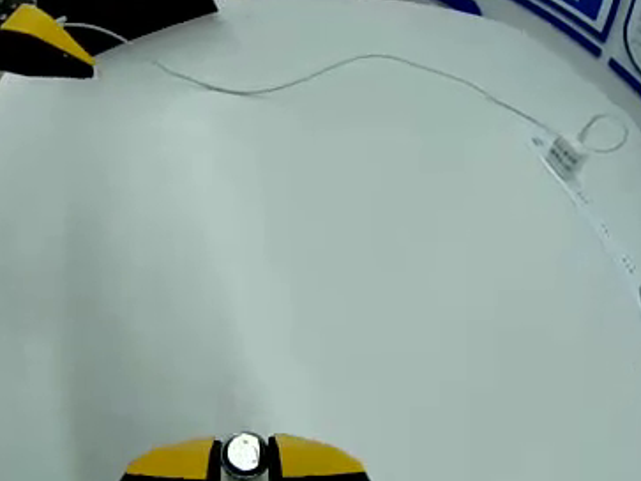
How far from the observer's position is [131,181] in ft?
0.755

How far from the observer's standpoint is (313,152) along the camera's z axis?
0.899 ft

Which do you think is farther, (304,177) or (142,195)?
(304,177)

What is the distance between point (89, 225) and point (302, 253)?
0.136m

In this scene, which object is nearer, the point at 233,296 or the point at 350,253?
the point at 233,296

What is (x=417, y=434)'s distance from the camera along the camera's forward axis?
0.160 meters

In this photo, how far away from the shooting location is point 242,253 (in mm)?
207

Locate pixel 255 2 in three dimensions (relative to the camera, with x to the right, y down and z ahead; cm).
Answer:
(-8.7, -39.2, 51.6)

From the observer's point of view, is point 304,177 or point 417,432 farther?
point 304,177

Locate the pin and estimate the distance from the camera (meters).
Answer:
[244, 455], 0.093 meters

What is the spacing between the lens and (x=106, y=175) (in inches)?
9.05

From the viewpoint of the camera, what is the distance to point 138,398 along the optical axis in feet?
0.479

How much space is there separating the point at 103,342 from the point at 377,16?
1.998 ft

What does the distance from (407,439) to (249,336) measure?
0.094m

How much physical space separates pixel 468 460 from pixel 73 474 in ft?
0.625

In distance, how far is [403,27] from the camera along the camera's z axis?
1.718 feet

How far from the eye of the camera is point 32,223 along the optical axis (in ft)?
0.636

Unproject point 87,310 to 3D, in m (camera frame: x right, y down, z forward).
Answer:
(-0.122, 0.037, 0.167)
